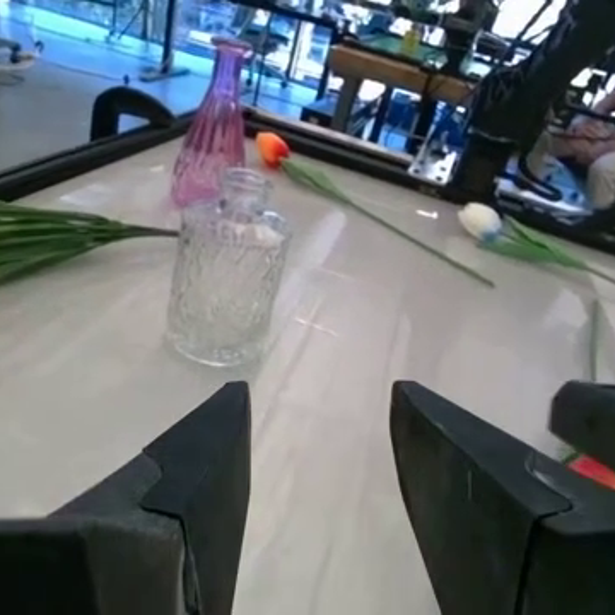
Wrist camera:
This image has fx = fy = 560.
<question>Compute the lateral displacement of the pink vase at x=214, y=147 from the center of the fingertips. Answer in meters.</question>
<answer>left: 0.060 meters</answer>
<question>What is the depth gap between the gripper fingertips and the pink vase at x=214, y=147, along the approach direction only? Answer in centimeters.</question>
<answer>41.4 centimeters</answer>
